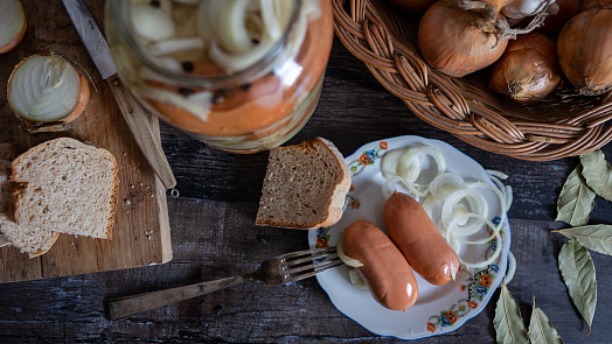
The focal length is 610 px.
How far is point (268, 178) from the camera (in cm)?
51.4
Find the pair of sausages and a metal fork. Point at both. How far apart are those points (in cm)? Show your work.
Pair of sausages: pixel (401, 252), depth ≈ 50.7 cm
Metal fork: pixel (264, 273), depth ≈ 50.9 cm
Difference in the image plane ≈ 11.5 cm
Depth difference = 50.9 - 50.7 = 0.2 cm
Distance = √(difference in the image plane² + depth difference²) = √(11.5² + 0.2²) = 11.5 cm
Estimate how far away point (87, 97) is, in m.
0.488
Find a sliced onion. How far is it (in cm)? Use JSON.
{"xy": [451, 198], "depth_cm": 51.6}
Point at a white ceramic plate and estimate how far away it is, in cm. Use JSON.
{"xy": [430, 297], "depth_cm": 53.1}
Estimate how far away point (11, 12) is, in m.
0.478
